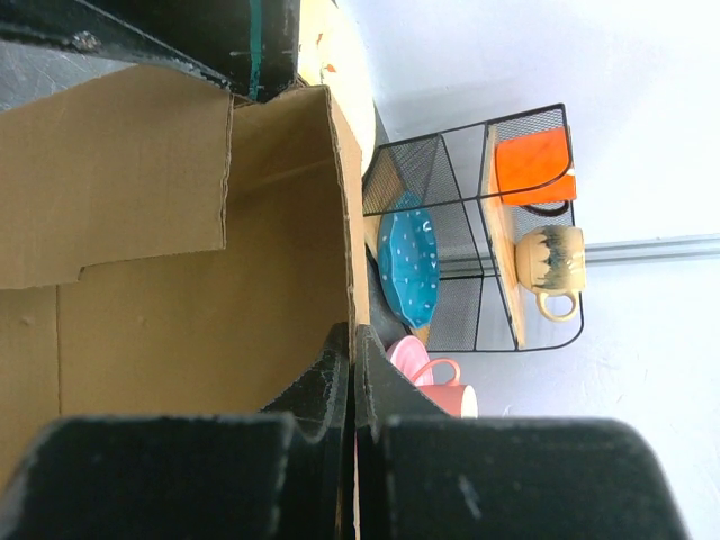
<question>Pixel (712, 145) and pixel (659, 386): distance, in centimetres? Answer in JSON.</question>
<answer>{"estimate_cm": 33.7}</answer>
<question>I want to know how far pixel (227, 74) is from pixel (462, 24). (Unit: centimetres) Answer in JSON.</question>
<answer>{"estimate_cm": 56.3}</answer>
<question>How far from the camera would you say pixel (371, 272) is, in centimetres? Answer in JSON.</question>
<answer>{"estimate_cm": 58.4}</answer>
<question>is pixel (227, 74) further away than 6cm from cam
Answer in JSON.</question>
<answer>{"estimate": true}</answer>
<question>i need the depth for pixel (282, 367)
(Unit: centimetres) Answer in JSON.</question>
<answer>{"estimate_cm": 18.2}</answer>
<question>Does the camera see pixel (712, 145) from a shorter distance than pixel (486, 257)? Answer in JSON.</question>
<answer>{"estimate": true}</answer>
